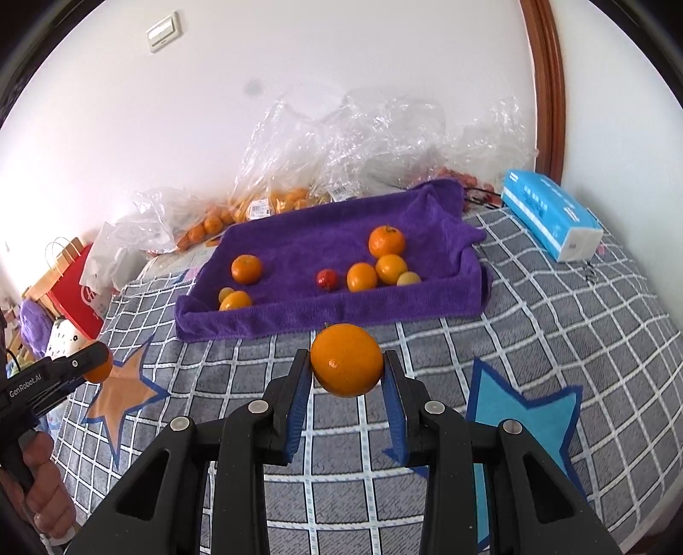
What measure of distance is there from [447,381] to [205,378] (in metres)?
0.231

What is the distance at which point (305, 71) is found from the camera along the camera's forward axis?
0.368 metres

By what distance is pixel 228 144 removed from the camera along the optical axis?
0.458 m

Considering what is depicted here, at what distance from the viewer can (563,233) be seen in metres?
0.224

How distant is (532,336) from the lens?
0.191 m

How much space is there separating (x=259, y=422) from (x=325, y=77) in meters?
0.541

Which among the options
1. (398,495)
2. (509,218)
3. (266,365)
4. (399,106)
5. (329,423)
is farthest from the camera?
(509,218)

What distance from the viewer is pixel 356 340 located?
0.355 ft

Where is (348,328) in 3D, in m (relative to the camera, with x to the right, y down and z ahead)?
(0.001, 0.016, 0.113)

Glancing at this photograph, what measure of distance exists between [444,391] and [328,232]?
27.7 centimetres

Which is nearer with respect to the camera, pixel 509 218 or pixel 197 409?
pixel 197 409

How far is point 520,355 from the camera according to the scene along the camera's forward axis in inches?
7.39

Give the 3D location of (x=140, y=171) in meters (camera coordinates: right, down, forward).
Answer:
(-0.528, -0.306, 0.467)

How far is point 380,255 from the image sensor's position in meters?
0.298

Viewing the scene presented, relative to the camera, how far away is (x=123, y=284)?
506 millimetres

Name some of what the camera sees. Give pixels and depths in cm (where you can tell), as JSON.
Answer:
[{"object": "clear plastic bags", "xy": [273, 188]}, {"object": "purple towel tray", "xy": [325, 318], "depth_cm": 24.9}]

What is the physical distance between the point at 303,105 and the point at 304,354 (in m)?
0.498

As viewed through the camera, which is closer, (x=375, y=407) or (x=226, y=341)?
(x=375, y=407)
